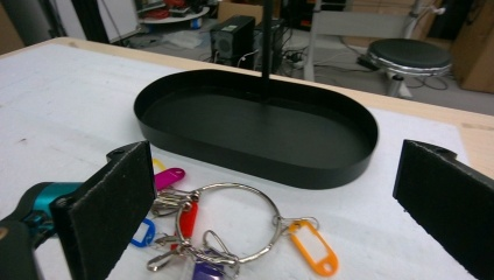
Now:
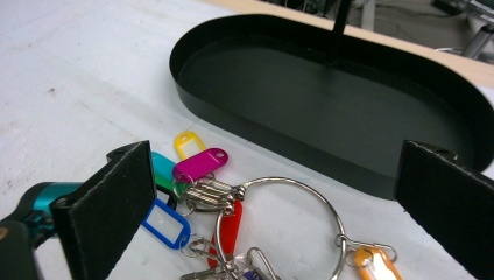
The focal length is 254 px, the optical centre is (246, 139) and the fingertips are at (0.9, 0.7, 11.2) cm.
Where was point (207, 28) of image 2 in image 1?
[165, 82]
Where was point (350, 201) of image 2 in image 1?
[284, 194]
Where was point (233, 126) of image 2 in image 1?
[190, 151]
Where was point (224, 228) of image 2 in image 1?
[183, 220]
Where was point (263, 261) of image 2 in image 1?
[215, 237]
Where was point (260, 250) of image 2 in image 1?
[214, 232]
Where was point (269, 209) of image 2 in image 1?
[221, 207]
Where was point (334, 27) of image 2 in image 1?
[262, 74]
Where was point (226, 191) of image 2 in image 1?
[184, 195]
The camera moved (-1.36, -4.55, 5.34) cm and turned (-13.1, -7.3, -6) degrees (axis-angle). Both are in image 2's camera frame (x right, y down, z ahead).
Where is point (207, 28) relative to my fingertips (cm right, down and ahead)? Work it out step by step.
Match in image 1: (165, 82)
Lens distortion: small
With the camera's turn undone = (165, 82) rotated by (13.1, 7.3, 6) degrees = (204, 12)
Parallax in y = 12 - 28 = -16 px
Pixels from centre = 12 - 139 = -127 px
Depth = (focal length · move down - pixels from centre · move ahead) / parallax = (254 · (-4.55) - (-127) · 5.34) / (-16) = (-1155.7 - (-678.18)) / (-16) = -477.52 / (-16) = 29.8 cm
Right of the camera = (x - centre x) · depth / focal length = (207 - 246) · 29.8 / 254 = -4.6 cm
Down from the camera = (y - centre y) · depth / focal length = (28 - 139) · 29.8 / 254 = -13.0 cm
Offset = (right, down, depth) - fingertips = (-4.6, -13.0, 29.8) - (0.9, 0.7, 11.2) = (-5.5, -13.7, 18.6) cm
Would closing now pinch that exact spot? no
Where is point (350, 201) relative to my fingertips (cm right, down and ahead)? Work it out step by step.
Match in image 1: (284, 194)
Lens distortion: small
With the camera's turn undone = (284, 194) rotated by (13.1, 7.3, 6) degrees = (314, 141)
Parallax in y = 141 - 201 = -60 px
Pixels from centre = 141 - 139 = 2 px
Depth = (focal length · move down - pixels from centre · move ahead) / parallax = (254 · (-4.55) - 2 · 5.34) / (-60) = (-1155.7 - 10.68) / (-60) = -1166.38 / (-60) = 19.4 cm
Right of the camera = (x - centre x) · depth / focal length = (350 - 246) · 19.4 / 254 = 7.9 cm
Down from the camera = (y - centre y) · depth / focal length = (201 - 139) · 19.4 / 254 = 4.7 cm
Offset = (right, down, depth) - fingertips = (7.9, 4.7, 19.4) - (0.9, 0.7, 11.2) = (7.0, 4.0, 8.2) cm
Would closing now pinch that exact spot? no
